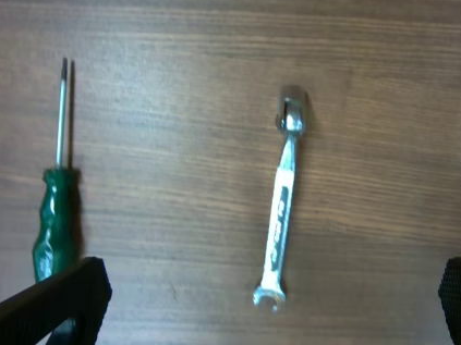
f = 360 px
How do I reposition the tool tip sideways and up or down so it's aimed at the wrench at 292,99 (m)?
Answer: 0.009 m to the right; 0.011 m up
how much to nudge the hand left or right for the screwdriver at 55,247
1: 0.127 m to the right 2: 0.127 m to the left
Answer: 2
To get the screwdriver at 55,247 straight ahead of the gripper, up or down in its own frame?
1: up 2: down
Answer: 2
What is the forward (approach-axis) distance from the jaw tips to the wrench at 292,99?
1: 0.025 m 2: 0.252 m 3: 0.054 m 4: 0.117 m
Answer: 4
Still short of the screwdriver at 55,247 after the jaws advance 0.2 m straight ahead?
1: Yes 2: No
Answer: 2
